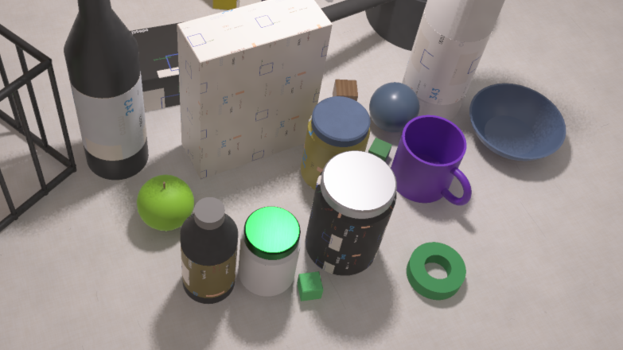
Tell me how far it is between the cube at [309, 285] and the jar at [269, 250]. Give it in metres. About 0.089 m.
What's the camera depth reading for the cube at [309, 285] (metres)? About 0.831 m.
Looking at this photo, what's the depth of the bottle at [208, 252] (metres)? About 0.745 m.
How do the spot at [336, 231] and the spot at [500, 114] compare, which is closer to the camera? The spot at [336, 231].
